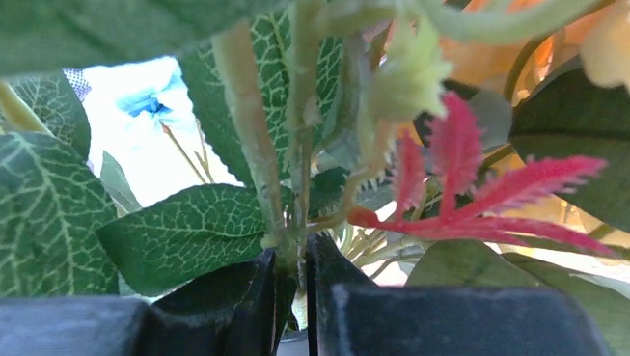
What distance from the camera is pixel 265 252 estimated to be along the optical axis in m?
0.107

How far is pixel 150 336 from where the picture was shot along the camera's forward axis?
3.4cm

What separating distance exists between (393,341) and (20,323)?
0.030 m

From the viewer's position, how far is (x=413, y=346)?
0.032 m

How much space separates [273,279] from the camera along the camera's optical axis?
0.095 metres

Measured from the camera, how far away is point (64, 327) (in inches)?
1.30

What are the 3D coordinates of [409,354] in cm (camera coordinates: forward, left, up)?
(3.2, -0.7, -1.3)

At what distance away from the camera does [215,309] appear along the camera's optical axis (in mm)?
70

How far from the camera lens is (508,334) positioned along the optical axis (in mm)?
33

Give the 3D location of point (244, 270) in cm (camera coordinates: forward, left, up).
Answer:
(9.3, 1.6, -2.1)

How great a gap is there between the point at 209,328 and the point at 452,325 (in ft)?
0.083

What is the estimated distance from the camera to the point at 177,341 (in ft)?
0.132

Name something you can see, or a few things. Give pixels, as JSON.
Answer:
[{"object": "stem", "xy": [245, 140]}]

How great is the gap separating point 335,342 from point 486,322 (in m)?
0.012

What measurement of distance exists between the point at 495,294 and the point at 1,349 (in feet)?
0.133
